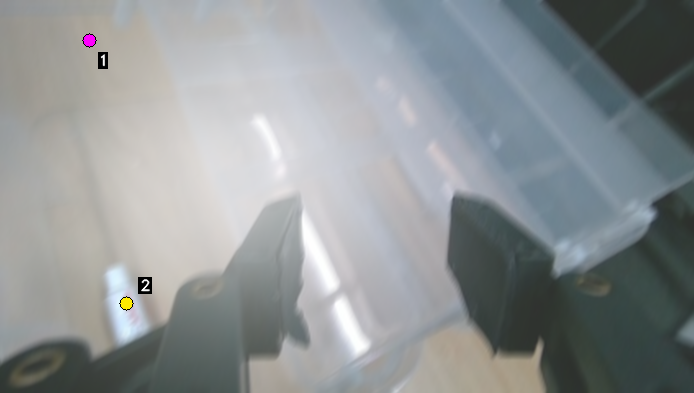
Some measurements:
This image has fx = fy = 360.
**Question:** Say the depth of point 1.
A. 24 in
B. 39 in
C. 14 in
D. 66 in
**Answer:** C

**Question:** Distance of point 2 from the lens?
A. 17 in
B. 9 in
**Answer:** B

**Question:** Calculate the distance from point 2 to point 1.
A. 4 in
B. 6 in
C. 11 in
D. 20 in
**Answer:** C

